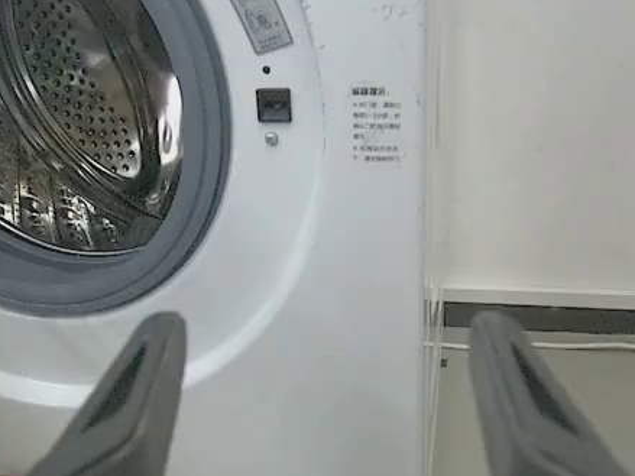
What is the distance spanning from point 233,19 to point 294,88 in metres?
0.055

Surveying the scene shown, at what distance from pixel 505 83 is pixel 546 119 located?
0.071m

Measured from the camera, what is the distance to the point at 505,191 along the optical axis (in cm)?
98.9

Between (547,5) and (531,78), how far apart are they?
88mm

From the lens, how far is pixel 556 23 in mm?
888

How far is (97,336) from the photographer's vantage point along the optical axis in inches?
22.37

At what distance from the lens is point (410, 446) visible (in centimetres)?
52.9

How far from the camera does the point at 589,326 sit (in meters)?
1.039

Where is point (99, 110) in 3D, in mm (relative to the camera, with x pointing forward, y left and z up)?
(862, 262, 153)

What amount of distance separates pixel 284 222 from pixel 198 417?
18.0cm

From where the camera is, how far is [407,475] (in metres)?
0.541

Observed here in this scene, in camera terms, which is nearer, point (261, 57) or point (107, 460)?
point (107, 460)

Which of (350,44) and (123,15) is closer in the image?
(350,44)

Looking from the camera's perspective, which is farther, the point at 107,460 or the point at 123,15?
the point at 123,15

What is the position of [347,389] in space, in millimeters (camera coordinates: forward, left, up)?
(518, -22, -111)

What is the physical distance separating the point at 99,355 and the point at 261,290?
6.38 inches

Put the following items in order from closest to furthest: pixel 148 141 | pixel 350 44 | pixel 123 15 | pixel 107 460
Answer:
pixel 107 460 → pixel 350 44 → pixel 123 15 → pixel 148 141

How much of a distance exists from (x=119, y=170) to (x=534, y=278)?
59.6cm

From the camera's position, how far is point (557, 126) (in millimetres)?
939

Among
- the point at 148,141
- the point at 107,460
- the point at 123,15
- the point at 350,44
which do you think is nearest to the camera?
the point at 107,460

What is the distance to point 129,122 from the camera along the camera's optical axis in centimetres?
87.3

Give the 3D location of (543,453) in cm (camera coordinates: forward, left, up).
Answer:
(8.3, -2.7, -2.5)

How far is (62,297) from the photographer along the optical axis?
0.564m
